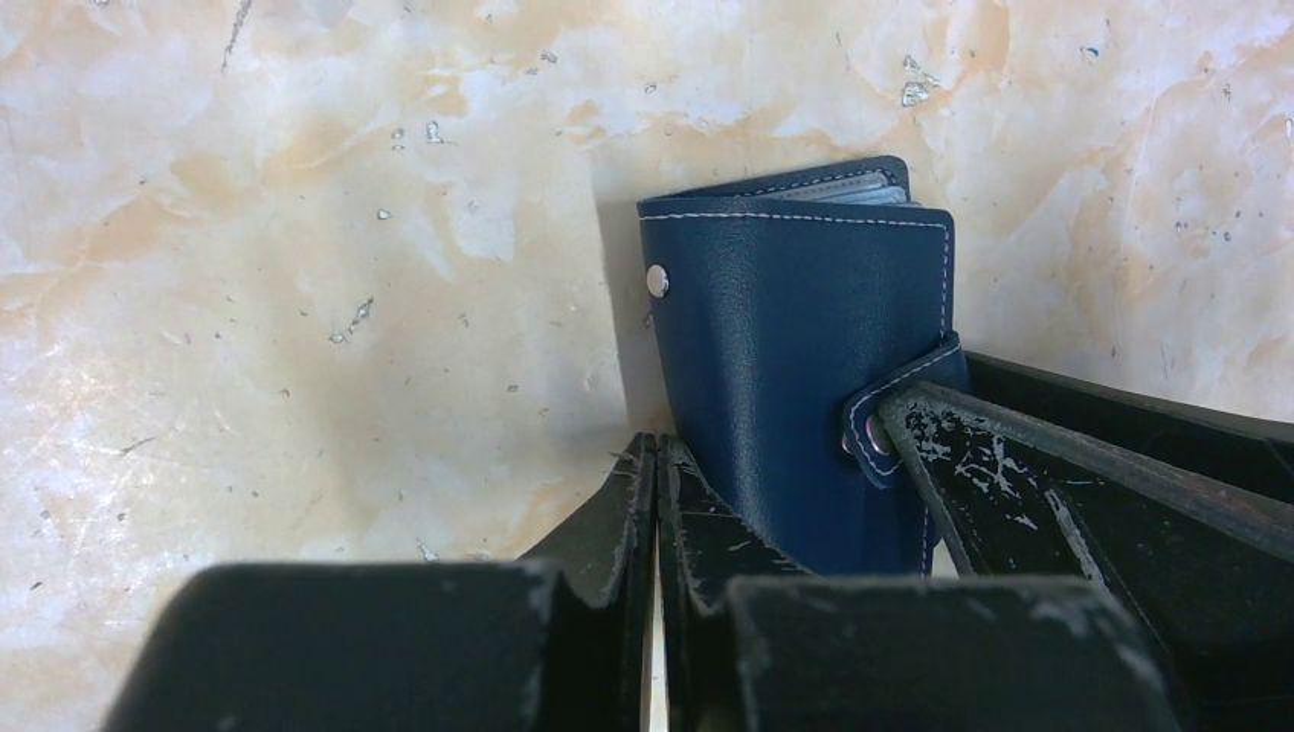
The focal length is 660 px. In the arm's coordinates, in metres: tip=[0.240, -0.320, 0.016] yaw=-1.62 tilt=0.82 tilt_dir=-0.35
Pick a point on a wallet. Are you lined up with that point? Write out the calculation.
Wallet: at (797, 260)
Where the gripper would land if lowered vertically: (650, 446)
Gap right in the picture ≈ 0.027 m
Gap up in the picture ≈ 0.043 m
Picture right, in the arm's axes = (cos(yaw), sin(yaw)) = (cos(-1.62), sin(-1.62)) = (-0.049, -0.999)
Picture up, in the arm's axes = (-sin(yaw), cos(yaw)) = (0.999, -0.049)
Move = gap right × picture right + gap up × picture up = 0.027 × (-0.049, -0.999) + 0.043 × (0.999, -0.049) = (0.042, -0.029) m
New position = tip + move = (0.240, -0.320) + (0.042, -0.029) = (0.282, -0.349) m
Distance to move = √(0.042² + (-0.029)²) = 0.051 m
Lined up (within 0.02 m)? 0.051 ≥ 0.02, so no
